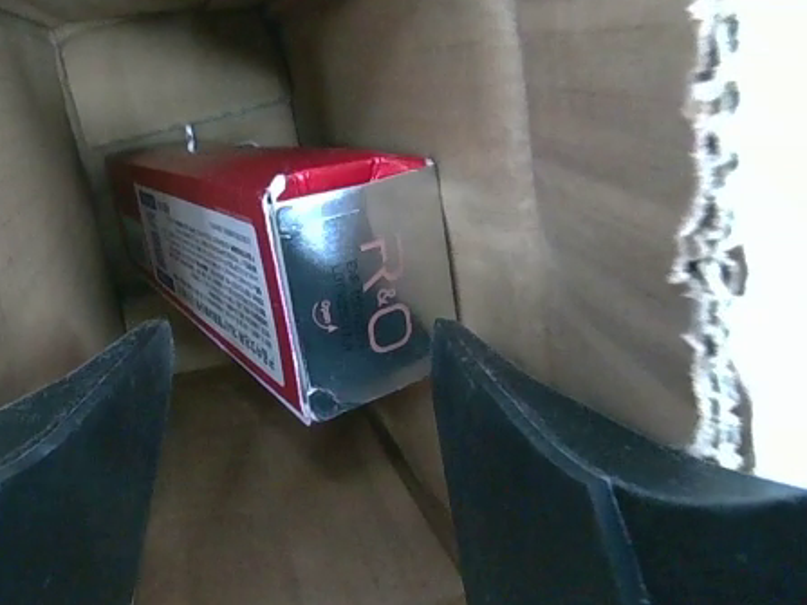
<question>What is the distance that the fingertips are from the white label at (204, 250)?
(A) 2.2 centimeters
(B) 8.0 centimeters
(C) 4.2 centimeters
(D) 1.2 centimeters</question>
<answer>(C)</answer>
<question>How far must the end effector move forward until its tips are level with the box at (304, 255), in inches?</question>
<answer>0.2 inches</answer>
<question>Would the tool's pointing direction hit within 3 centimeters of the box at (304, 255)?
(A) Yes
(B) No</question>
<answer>(A)</answer>
